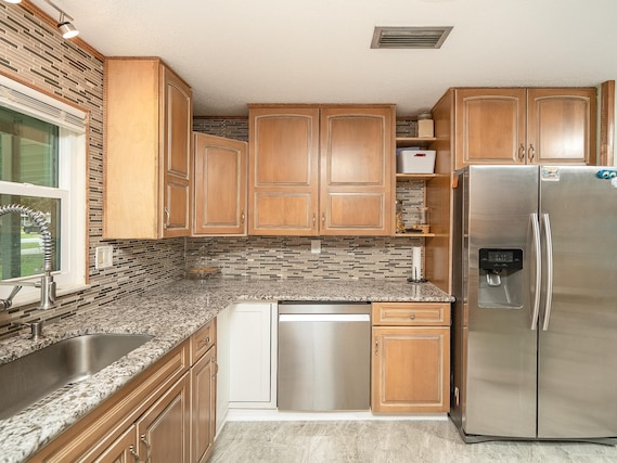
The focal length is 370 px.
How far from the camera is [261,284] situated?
115 inches

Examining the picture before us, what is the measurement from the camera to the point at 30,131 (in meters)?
1.77

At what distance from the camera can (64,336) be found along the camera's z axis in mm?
1583

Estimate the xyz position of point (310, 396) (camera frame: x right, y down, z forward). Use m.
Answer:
(0.02, 1.11, 2.49)

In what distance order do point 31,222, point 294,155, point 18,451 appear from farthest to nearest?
point 294,155 → point 31,222 → point 18,451

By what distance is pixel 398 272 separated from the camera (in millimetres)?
3107

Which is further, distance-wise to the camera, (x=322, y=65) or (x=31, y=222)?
(x=322, y=65)

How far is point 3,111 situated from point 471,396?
2.79 meters

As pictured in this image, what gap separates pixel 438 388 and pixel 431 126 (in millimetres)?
1899

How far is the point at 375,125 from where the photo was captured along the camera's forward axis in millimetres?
2790

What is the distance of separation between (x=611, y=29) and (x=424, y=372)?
7.01ft

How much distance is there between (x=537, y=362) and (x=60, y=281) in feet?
8.69

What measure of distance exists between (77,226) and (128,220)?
0.24 m

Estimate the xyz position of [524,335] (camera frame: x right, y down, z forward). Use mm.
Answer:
(1279, 616, 2160)

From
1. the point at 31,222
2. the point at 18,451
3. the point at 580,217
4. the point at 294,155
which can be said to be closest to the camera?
the point at 18,451

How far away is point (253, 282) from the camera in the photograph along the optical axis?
3.04m

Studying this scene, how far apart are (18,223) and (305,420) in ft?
6.65

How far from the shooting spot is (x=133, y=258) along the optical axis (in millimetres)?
2431

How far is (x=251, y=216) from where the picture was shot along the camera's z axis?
288 cm

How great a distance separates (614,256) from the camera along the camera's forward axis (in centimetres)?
211

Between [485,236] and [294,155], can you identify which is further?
[294,155]

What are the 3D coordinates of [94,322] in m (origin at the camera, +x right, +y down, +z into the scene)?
(-0.98, 0.42, 1.73)
